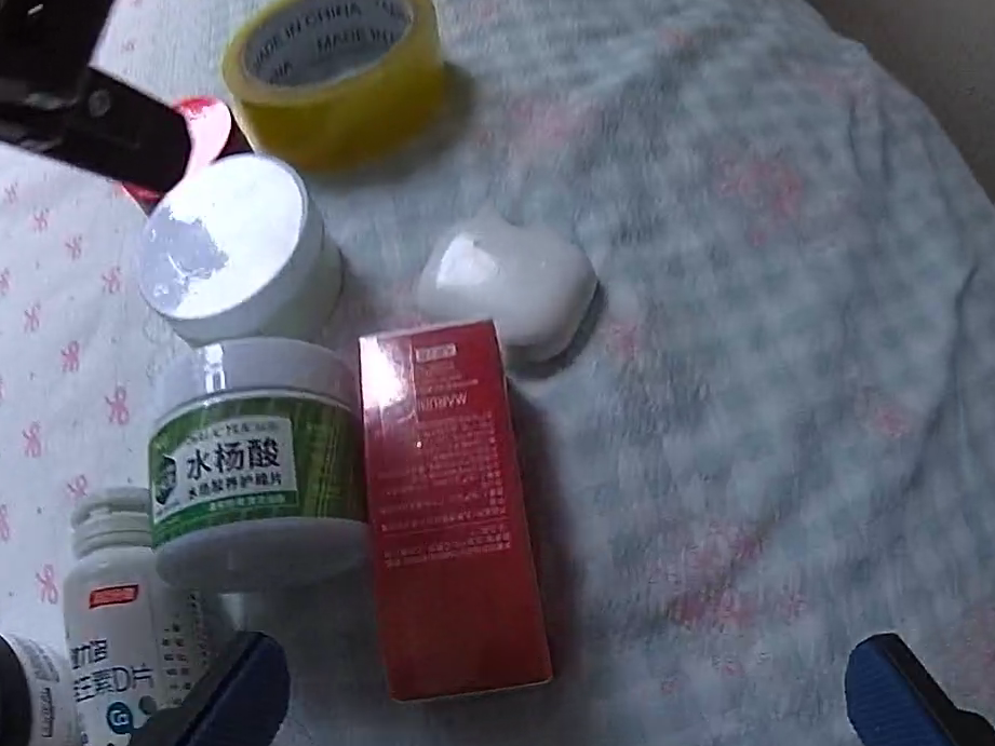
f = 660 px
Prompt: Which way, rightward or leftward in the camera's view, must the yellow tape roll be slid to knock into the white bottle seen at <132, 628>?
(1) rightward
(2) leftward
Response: 2

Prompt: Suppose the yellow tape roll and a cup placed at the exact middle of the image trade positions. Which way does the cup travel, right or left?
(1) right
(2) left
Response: 2

